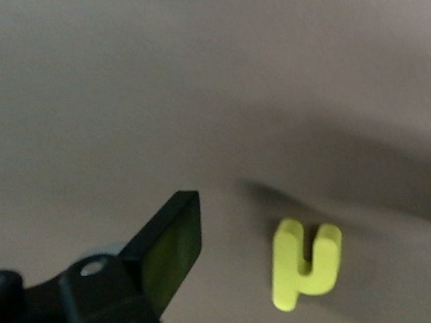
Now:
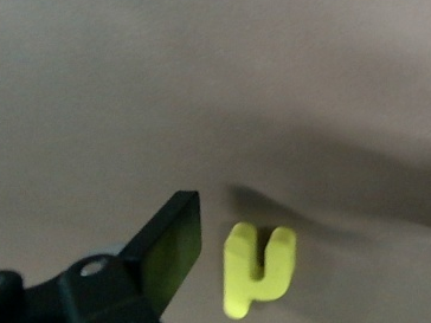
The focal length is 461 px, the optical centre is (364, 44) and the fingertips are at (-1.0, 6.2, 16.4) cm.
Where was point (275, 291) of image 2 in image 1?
[322, 286]
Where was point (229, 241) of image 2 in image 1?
[277, 237]
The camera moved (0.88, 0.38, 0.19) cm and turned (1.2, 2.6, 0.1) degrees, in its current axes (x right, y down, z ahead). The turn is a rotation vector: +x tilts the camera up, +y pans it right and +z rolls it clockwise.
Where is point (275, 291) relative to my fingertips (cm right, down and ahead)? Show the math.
Match in image 1: (322, 286)
Lens distortion: small
Corrected for the turn = (322, 286) rotated by (-1.2, -2.6, -0.1) degrees = (301, 300)
Parallax in x = 301 - 275 = 26 px
Pixels from centre = 301 - 364 = -63 px
Depth = (focal length × move right - pixels from centre × move ahead) / parallax = (461 × 0.88 - (-63) × 0.19) / 26 = (405.68 - (-11.97)) / 26 = 417.65 / 26 = 16.1 cm
Right of the camera = (x - centre x) × depth / focal length = (275 - 364) × 16.1 / 461 = -3.1 cm
Down from the camera = (y - centre y) × depth / focal length = (291 - 44) × 16.1 / 461 = 8.6 cm
From the fingertips = (right, down, depth) - fingertips = (-3.1, 8.6, 16.1) - (-1.0, 6.2, 16.4) = (-2.1, 2.4, -0.3) cm
Between the fingers? no
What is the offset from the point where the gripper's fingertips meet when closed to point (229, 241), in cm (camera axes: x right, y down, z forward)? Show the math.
Match in image 1: (277, 237)
Lens distortion: small
Corrected for the turn = (277, 237) rotated by (-1.2, -2.6, -0.1) degrees = (255, 251)
Parallax in x = 255 - 229 = 26 px
Pixels from centre = 255 - 364 = -109 px
Depth = (focal length × move right - pixels from centre × move ahead) / parallax = (461 × 0.88 - (-109) × 0.19) / 26 = (405.68 - (-20.71)) / 26 = 426.39 / 26 = 16.4 cm
Right of the camera = (x - centre x) × depth / focal length = (229 - 364) × 16.4 / 461 = -4.8 cm
Down from the camera = (y - centre y) × depth / focal length = (241 - 44) × 16.4 / 461 = 7.0 cm
From the fingertips = (right, down, depth) - fingertips = (-4.8, 7.0, 16.4) - (-1.0, 6.2, 16.4) = (-3.8, 0.8, 0.0) cm
Between the fingers? maybe
